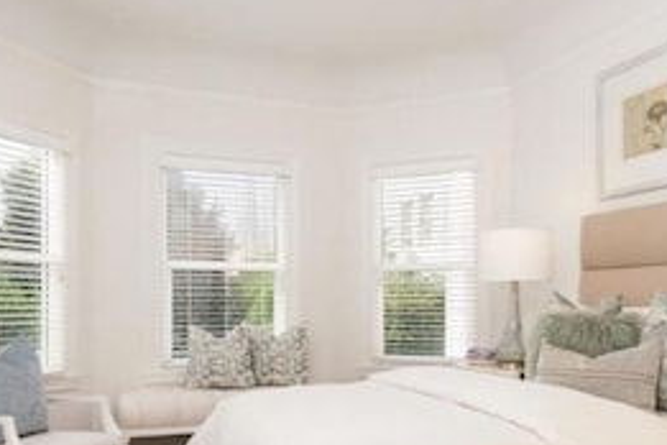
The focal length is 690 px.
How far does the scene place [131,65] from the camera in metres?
4.82

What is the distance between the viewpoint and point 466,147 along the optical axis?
493 cm

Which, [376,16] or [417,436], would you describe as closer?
[417,436]

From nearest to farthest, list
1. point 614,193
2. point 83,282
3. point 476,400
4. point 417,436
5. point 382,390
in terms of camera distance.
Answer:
point 417,436 → point 476,400 → point 382,390 → point 614,193 → point 83,282

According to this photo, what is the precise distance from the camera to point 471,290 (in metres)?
4.83

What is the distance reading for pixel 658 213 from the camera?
3381mm

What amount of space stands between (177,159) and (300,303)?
1.31 m

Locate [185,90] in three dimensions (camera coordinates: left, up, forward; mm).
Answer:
(1011, 862, 4975)

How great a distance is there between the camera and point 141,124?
15.9ft

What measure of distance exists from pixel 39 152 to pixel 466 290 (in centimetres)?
289

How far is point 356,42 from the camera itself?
4803 mm

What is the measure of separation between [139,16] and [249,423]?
2.97 meters

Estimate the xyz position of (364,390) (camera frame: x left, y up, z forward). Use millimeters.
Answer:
(-124, -678, 2685)

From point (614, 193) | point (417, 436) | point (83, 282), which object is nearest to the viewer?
point (417, 436)

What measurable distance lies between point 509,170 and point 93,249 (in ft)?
9.25

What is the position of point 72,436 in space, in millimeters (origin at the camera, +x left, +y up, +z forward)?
(1179, -979, 3057)

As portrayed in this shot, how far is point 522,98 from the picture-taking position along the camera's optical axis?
4.66m

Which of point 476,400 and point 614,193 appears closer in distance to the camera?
point 476,400

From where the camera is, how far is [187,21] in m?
4.49

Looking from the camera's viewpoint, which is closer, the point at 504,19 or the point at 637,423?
the point at 637,423

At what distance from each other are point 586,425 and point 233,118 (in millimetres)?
3763

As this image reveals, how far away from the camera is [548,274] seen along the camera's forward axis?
3.98 m

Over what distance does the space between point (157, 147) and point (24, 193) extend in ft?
3.23
